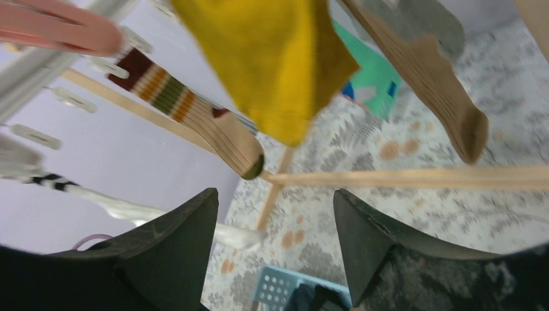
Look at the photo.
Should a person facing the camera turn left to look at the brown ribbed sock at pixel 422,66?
yes
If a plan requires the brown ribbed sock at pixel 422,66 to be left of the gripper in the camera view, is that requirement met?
no
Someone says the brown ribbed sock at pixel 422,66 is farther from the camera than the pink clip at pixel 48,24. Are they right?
yes
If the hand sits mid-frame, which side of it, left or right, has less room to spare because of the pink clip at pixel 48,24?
left
